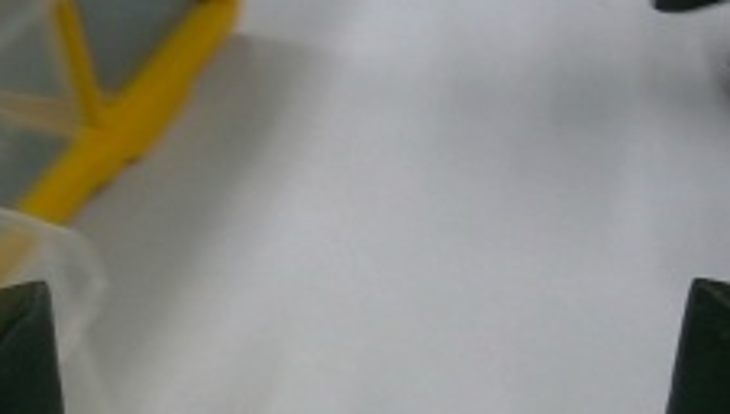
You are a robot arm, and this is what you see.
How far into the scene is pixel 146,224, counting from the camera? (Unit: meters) roughly 0.290 m
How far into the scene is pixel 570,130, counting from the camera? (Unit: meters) roughly 0.352 m
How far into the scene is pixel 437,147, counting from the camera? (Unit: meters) roughly 0.338 m
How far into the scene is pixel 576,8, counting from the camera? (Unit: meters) roughly 0.442 m
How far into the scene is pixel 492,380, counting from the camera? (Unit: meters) roughly 0.244 m
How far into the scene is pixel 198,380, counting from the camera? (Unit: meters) roughly 0.235 m
